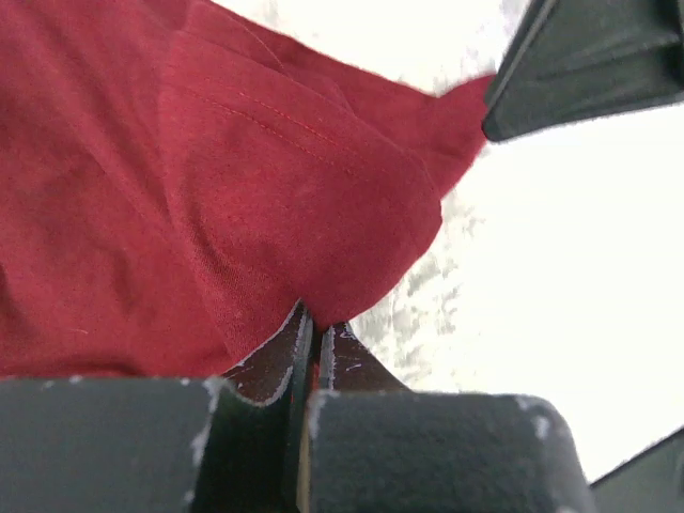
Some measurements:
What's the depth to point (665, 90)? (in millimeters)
152 mm.

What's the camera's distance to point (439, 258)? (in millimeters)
287 mm.

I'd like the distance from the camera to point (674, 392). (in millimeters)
342 mm.

